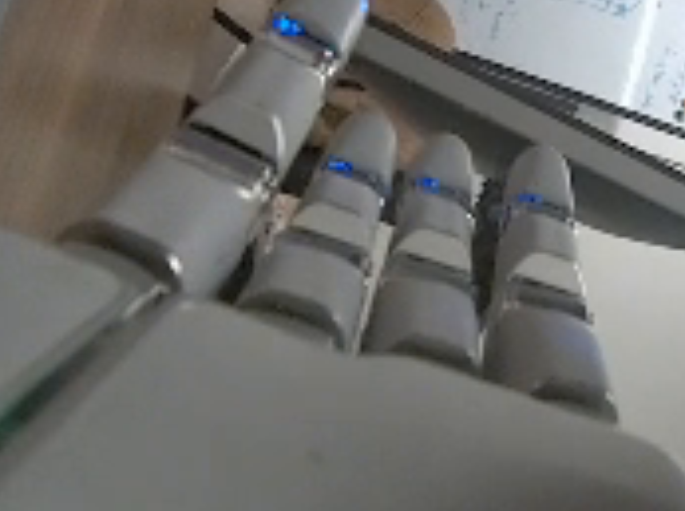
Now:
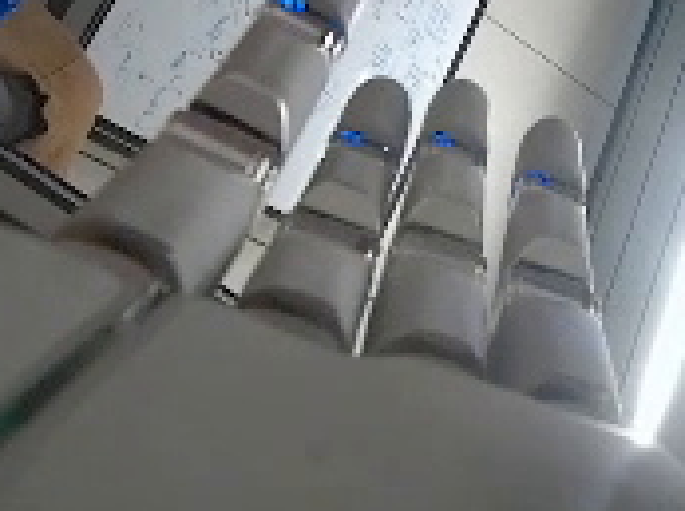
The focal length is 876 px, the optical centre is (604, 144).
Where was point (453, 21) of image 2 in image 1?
out of view
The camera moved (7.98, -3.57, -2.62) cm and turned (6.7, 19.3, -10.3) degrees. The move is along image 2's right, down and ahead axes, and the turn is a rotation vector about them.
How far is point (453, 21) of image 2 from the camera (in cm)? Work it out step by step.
Same point in image 1: out of view, so can't triangulate
Depth by eye: about 213.8 cm
